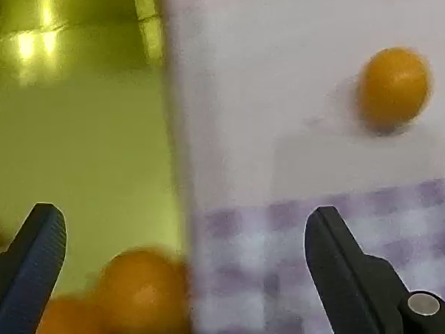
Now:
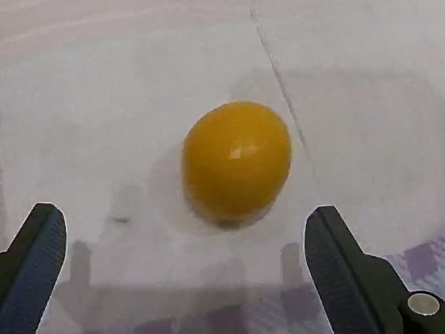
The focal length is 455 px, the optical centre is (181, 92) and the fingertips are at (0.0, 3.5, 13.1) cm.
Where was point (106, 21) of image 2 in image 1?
out of view
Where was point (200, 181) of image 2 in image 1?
[373, 94]
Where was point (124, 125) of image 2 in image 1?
[307, 60]
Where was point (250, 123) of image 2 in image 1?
[406, 59]
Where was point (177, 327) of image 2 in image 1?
[352, 201]
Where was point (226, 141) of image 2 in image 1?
[392, 69]
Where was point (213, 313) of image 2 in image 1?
[376, 193]
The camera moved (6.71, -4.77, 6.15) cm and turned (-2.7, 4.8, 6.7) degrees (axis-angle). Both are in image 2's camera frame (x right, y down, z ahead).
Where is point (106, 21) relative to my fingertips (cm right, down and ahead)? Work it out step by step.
Match in image 1: out of view, so can't triangulate
Depth ~ 19.9 cm
Right of the camera ~ -3.4 cm
Down from the camera ~ -3.2 cm
From the fingertips = (right, down, depth) - fingertips = (-3.4, -3.2, 19.9) - (0.0, 3.5, 13.1) = (-3.4, -6.7, 6.8) cm
Between the fingers? no
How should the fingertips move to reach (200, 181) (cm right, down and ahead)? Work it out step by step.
Match in image 1: (373, 94)
Lens distortion: too large to triangulate
Depth ~ 13.9 cm
Right of the camera = (x - centre x) * depth / focal length = (200 - 181) * 13.9 / 455 = 0.6 cm
Down from the camera = (y - centre y) * depth / focal length = (181 - 92) * 13.9 / 455 = 2.7 cm
From the fingertips = (right, down, depth) - fingertips = (0.6, 2.7, 13.9) - (0.0, 3.5, 13.1) = (0.6, -0.8, 0.8) cm
Between the fingers? maybe
